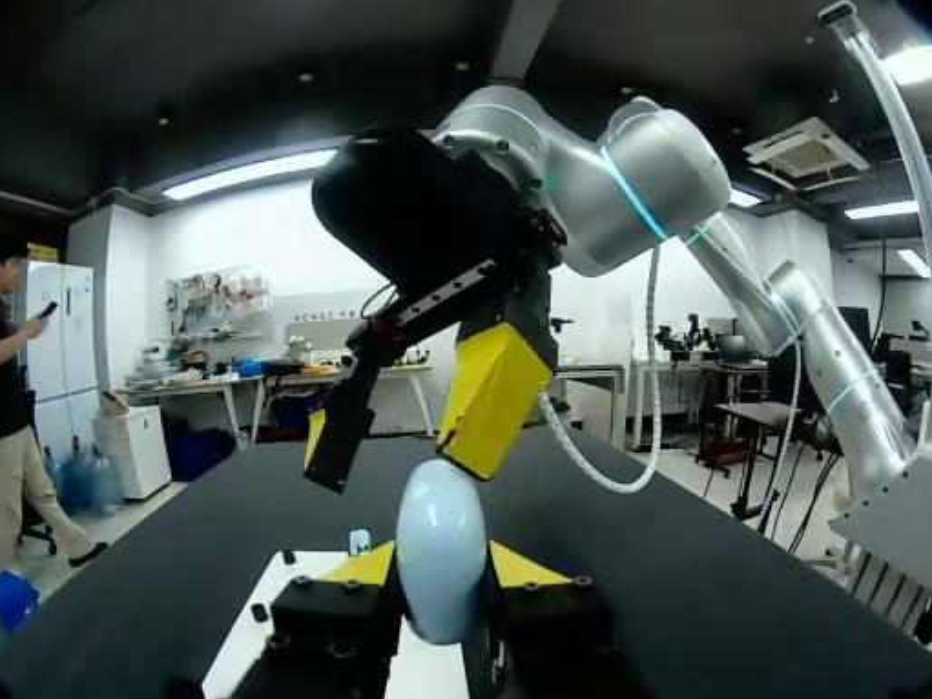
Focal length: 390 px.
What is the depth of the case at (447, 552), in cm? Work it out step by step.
Physical span ~ 2.3 cm
Opposite edges: (396, 552), (486, 552)
Span in the image = 486 - 396 = 90 px
Depth = focal length * physical span / span in the image = 390 * 2.3 / 90 = 10.0 cm
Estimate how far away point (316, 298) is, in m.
2.941
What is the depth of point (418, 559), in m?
0.091
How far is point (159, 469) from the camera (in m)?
2.209
